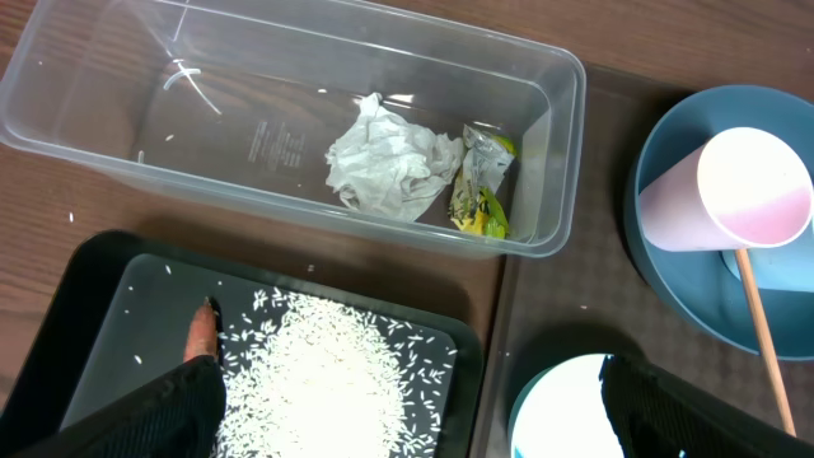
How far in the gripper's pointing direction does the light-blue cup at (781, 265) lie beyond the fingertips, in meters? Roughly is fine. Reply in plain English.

The remaining forward travel before the fingers are even with the light-blue cup at (781, 265) is 0.17 meters.

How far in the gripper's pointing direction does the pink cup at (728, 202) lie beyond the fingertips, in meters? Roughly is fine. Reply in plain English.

The remaining forward travel before the fingers are even with the pink cup at (728, 202) is 0.18 meters.

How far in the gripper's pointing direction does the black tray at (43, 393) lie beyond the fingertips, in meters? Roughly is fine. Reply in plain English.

The remaining forward travel before the fingers are even with the black tray at (43, 393) is 0.11 meters.

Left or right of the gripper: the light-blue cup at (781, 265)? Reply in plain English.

To line up with the light-blue cup at (781, 265), the gripper must shift right.

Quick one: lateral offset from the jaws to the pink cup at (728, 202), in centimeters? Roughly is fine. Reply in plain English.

To line the gripper up with the pink cup at (728, 202), it needs to move 21 centimeters right.

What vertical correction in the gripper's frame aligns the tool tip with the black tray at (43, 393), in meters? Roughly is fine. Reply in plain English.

The up/down move of the end effector in its own frame that lines it up with the black tray at (43, 393) is 0.13 meters down.

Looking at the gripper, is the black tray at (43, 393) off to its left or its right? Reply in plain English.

Aligning the TCP with the black tray at (43, 393) requires a shift to the left.

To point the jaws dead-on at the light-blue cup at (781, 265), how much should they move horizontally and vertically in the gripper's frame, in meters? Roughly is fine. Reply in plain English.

To center the light-blue cup at (781, 265) on the tool axis, the gripper moves 0.25 meters right and 0.07 meters down.

